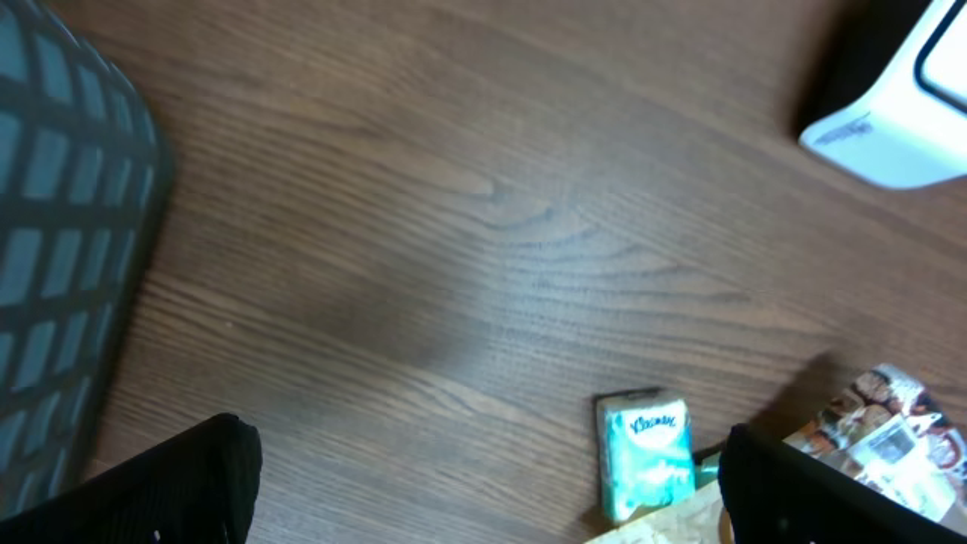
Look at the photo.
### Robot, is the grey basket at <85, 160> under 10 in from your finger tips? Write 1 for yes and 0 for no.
1

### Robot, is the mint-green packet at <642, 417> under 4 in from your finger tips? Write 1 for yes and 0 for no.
0

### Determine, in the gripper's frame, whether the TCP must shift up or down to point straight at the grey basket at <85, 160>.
up

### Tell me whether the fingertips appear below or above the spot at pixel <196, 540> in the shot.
above

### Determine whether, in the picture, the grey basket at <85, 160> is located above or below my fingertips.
above

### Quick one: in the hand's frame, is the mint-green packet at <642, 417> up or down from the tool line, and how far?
down: 5.2 in

